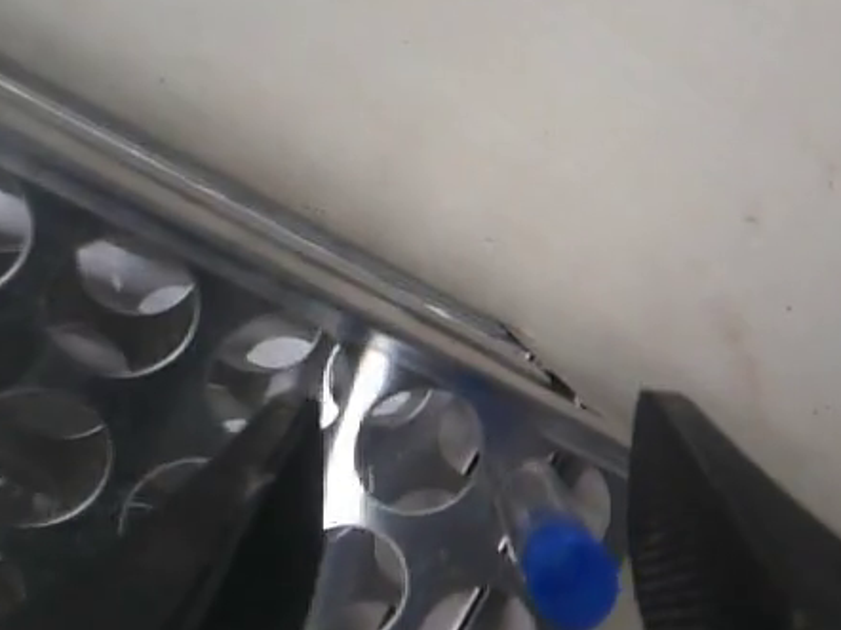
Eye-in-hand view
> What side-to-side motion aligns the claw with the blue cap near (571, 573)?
Right 12 mm.
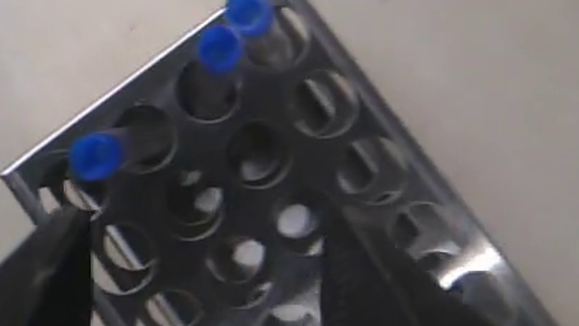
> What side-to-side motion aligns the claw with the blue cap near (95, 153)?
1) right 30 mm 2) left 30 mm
2) left 30 mm
